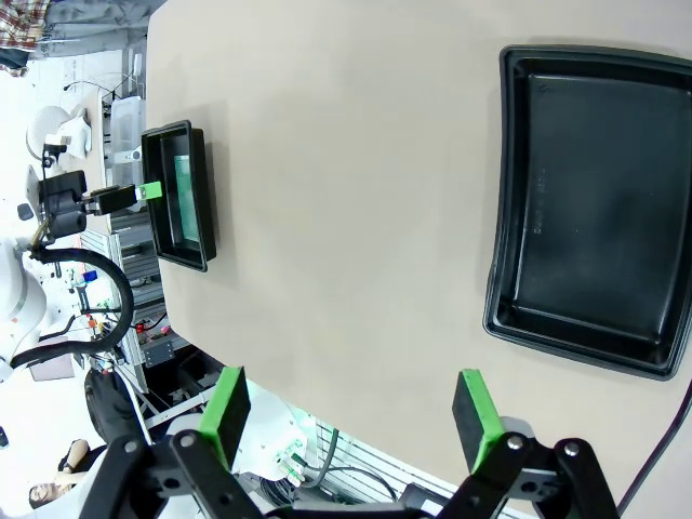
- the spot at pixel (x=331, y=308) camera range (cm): 39
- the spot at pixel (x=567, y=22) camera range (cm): 19
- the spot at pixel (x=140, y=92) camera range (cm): 251
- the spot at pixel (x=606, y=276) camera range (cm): 22
